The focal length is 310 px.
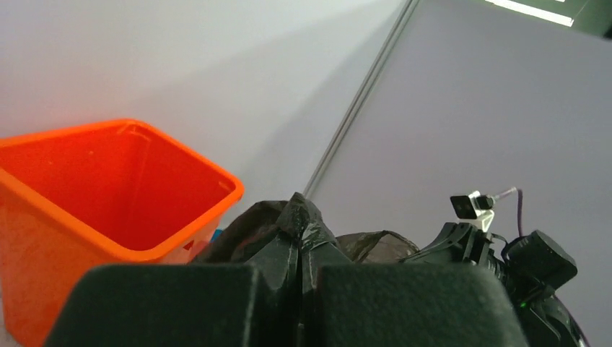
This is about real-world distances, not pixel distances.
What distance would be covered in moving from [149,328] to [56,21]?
2.215ft

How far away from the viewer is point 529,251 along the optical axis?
43.7 centimetres

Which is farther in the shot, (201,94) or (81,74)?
(201,94)

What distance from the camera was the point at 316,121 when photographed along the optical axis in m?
1.028

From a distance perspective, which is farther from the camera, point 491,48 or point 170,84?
point 491,48

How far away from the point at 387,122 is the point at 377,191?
0.740 ft

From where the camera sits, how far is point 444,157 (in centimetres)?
87.6

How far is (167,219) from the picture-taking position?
2.263ft

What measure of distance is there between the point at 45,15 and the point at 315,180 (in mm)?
883

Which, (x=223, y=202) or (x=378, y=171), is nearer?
(x=223, y=202)

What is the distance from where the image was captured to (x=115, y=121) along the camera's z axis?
61.3 cm

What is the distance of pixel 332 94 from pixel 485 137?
45.8cm

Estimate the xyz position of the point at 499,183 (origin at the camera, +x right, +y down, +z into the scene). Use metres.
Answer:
(0.486, 0.018, 0.782)

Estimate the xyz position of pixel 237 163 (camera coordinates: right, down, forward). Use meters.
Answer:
(-0.213, -0.040, 0.937)

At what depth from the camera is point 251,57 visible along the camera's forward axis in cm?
75.0

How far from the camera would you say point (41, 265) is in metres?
0.434

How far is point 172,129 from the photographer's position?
29.27 inches
